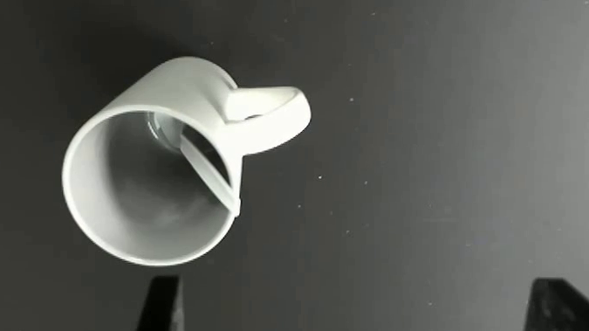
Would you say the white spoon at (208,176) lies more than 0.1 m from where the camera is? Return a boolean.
True

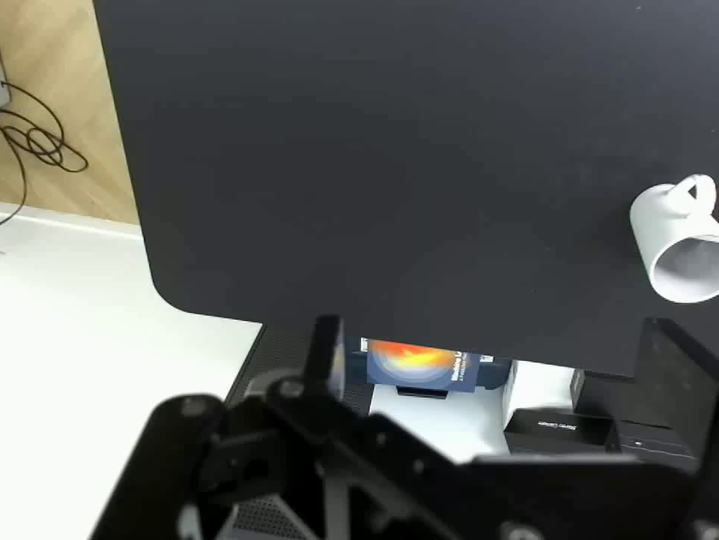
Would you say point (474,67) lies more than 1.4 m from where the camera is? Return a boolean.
False

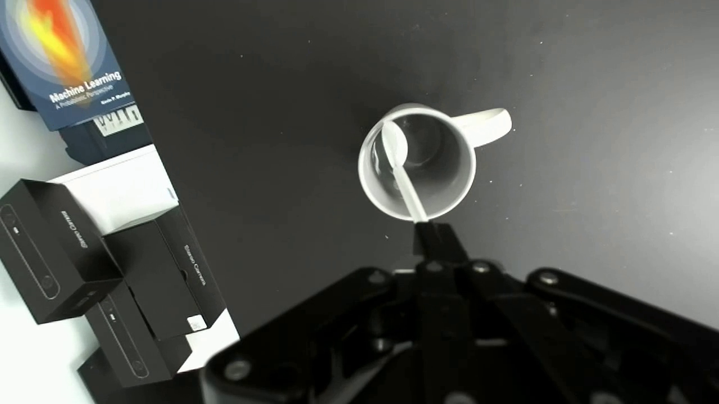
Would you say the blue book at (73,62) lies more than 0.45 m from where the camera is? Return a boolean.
True

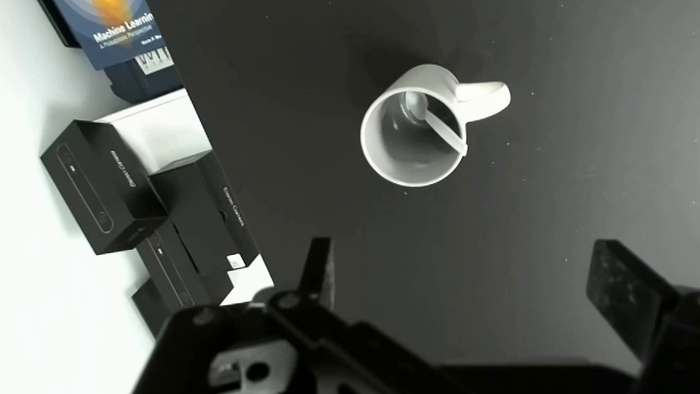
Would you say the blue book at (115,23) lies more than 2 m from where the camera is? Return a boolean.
False

